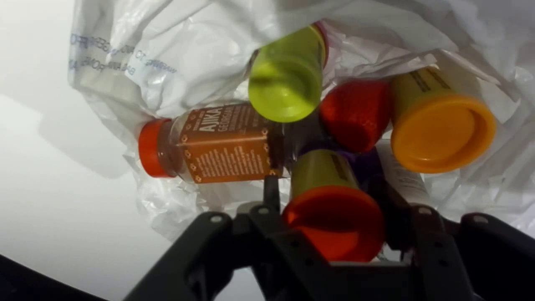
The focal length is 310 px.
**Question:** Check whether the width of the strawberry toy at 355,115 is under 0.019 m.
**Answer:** no

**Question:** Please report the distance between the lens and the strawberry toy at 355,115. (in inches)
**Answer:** 7.0 in

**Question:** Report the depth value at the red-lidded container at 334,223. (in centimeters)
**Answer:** 14.4 cm

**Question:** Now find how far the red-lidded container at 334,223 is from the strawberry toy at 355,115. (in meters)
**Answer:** 0.068 m

